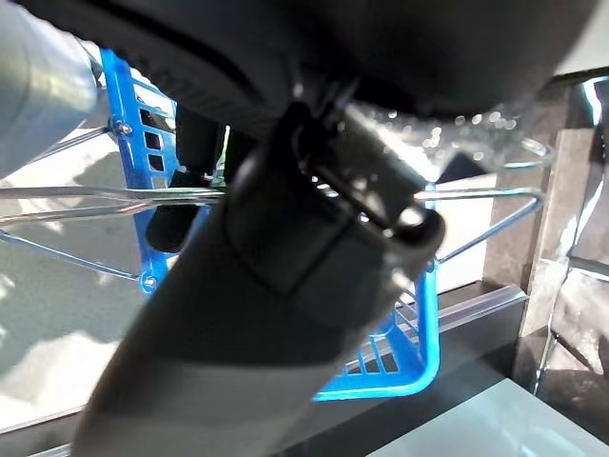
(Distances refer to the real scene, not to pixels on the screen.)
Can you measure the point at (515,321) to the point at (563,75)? Just about 64.5 centimeters.
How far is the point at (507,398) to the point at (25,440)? Somewhere around 117.0 centimeters.
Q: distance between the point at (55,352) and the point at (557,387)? It comes to 143.1 centimeters.
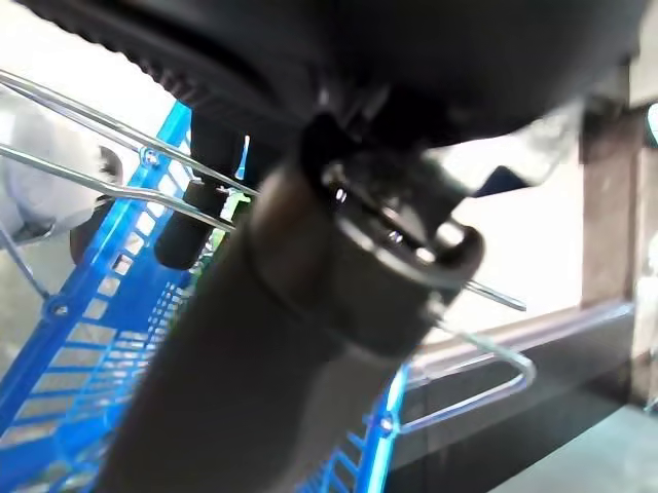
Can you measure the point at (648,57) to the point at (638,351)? Just about 82.5 centimeters.
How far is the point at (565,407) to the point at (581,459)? Somewhere around 13.3 centimeters.
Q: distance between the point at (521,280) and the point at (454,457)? It comes to 51.4 centimeters.
